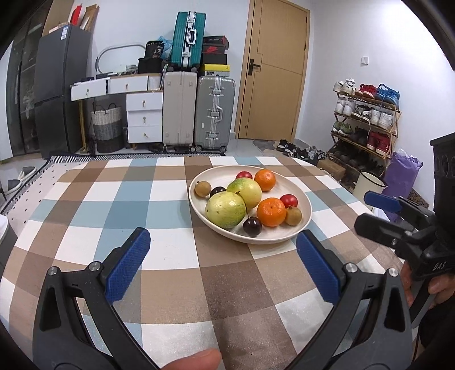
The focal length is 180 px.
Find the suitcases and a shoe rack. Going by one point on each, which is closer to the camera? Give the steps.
Suitcases: pixel (215, 110), depth ≈ 150.1 cm
Shoe rack: pixel (367, 119), depth ≈ 99.2 cm
Compare the depths: 99.2 < 150.1
Closer to the camera: shoe rack
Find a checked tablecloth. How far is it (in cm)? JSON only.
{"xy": [114, 199], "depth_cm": 25.3}
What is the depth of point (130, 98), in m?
1.280
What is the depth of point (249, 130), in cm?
224.6
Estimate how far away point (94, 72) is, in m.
1.339
